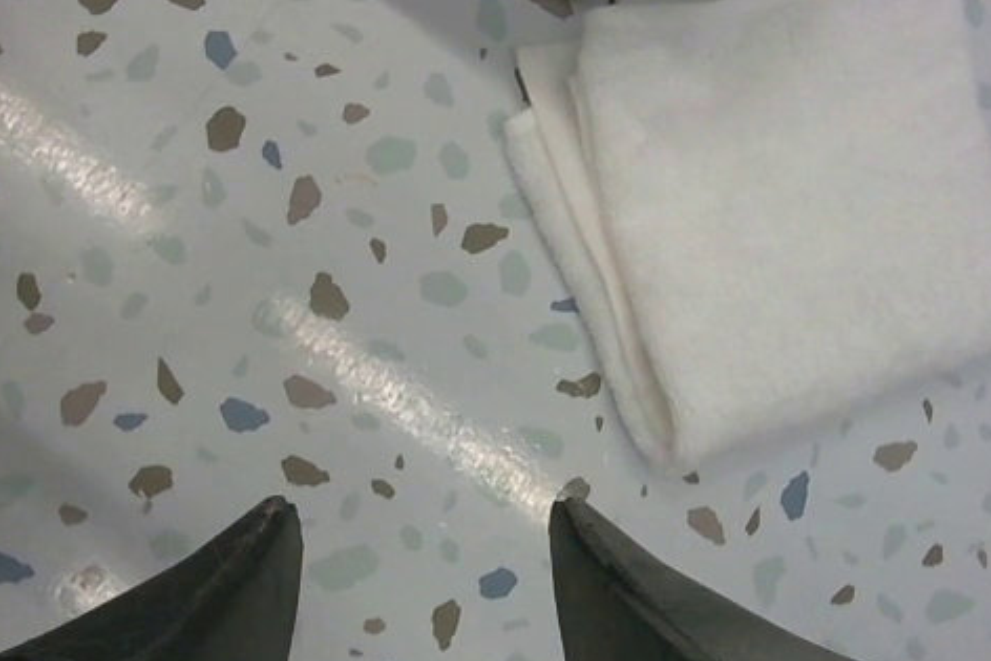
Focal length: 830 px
Forward distance along the approach axis, fingertips to the white cloth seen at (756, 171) in millimeters? A rough figure will do. Answer in JSON.
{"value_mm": 206}
Estimate the left/right move needed to align the gripper with the white cloth. Answer in millimeters. A rough figure will do. Answer in JSON. Use signs: + is right.
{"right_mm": 133}
